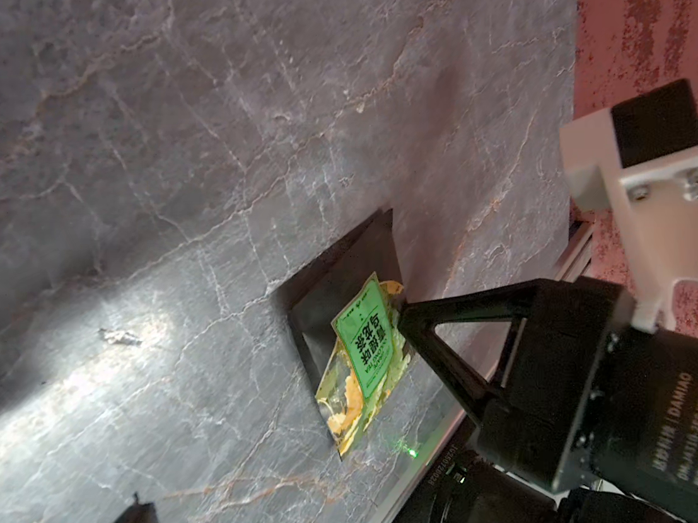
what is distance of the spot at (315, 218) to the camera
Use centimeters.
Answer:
It's 17.7cm away.
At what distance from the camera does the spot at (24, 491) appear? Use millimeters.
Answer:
109mm or so.
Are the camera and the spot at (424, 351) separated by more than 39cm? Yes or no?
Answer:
No.
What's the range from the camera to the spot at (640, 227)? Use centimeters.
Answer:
Depth: 16.7cm.
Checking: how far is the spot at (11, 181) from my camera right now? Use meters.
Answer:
The depth is 0.098m.
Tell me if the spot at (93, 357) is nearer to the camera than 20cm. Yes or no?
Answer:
Yes.
